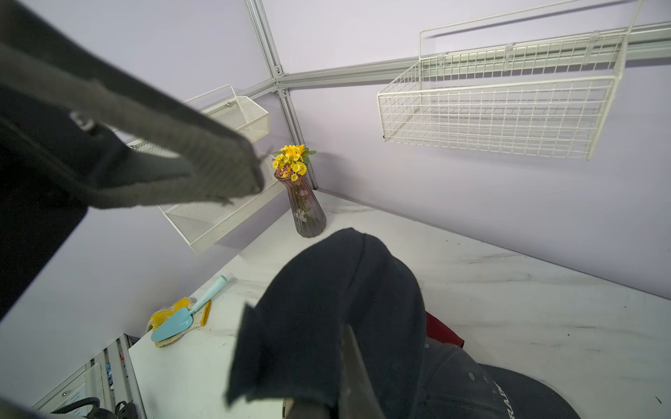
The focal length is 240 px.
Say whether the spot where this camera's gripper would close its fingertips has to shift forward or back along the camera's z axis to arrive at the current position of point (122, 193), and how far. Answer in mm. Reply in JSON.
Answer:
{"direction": "back", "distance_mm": 24}

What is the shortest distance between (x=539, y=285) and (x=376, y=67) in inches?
21.36

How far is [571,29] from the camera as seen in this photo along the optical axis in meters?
0.317

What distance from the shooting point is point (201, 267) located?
74.3cm

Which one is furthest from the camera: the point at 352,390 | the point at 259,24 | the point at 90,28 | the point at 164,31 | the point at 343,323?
the point at 259,24

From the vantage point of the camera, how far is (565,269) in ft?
1.577

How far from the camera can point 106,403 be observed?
0.513 metres

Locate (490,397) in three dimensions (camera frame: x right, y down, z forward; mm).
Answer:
(199, 225, 293)

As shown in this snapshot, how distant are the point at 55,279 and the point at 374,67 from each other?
2.730 ft

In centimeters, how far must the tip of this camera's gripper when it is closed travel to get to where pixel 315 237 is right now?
64.9

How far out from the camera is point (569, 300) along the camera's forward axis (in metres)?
0.439

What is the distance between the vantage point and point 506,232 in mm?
551

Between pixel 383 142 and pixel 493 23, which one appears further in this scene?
pixel 383 142

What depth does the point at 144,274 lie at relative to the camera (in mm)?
638

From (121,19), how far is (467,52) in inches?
27.30

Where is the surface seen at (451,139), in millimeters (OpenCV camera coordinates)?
(258, -131, 505)

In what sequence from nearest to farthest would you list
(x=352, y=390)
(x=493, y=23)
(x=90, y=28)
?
(x=352, y=390), (x=493, y=23), (x=90, y=28)

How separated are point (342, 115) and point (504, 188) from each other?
43.8 cm

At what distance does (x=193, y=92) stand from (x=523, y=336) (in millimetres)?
885

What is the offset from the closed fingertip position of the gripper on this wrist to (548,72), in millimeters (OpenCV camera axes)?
(325, -236, 256)

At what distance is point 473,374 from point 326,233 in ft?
1.629

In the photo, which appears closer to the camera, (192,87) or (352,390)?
(352,390)

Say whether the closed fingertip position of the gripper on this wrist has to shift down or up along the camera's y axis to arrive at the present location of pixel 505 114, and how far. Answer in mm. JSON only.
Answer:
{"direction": "up", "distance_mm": 196}

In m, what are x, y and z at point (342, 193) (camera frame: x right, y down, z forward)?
(0.044, -0.038, 0.910)

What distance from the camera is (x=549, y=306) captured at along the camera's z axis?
1.444 feet

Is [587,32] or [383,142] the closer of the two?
[587,32]

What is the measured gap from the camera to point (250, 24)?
2.232 ft
